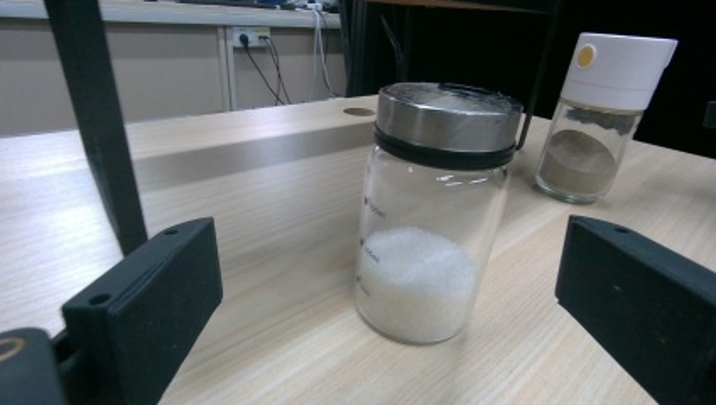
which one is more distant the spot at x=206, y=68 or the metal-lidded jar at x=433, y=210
the spot at x=206, y=68

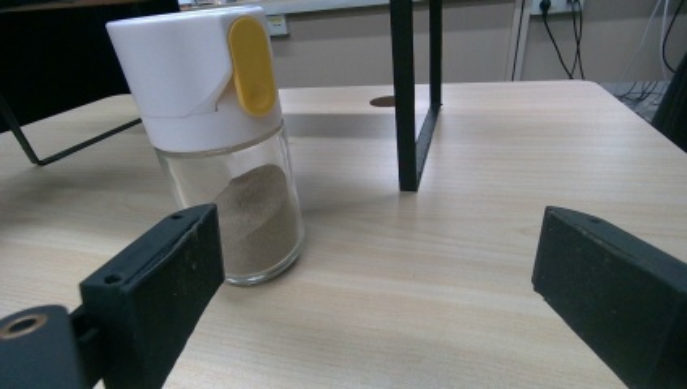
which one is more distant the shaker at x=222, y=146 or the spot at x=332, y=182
the spot at x=332, y=182

